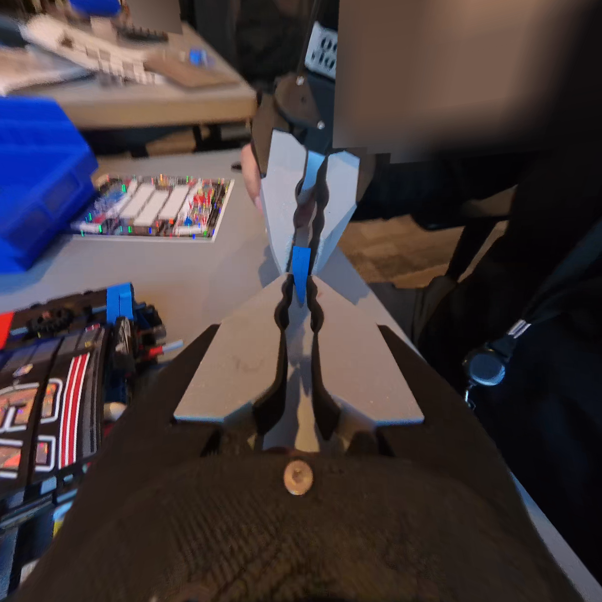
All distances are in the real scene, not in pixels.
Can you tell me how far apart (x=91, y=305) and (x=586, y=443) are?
0.350m

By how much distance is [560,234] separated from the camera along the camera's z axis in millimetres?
196

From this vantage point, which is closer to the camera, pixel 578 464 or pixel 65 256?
pixel 578 464

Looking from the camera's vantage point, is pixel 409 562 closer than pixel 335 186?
Yes

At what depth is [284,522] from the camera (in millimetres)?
44

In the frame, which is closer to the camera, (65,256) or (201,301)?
(201,301)

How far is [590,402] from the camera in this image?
163 millimetres

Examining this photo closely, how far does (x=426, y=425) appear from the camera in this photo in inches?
2.48

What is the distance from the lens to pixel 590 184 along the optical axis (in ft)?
0.578

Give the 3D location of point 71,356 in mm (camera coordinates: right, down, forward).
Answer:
(-126, 30, 138)

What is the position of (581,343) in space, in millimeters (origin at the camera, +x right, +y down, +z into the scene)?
(193, 30, 174)

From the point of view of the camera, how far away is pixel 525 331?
0.200 metres

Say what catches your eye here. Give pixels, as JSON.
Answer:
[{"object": "blue bin", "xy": [35, 176]}]

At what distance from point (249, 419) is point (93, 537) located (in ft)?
0.110

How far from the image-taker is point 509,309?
221 mm

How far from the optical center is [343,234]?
1496mm

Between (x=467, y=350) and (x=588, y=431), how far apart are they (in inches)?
3.50

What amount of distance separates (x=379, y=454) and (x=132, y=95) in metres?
0.591
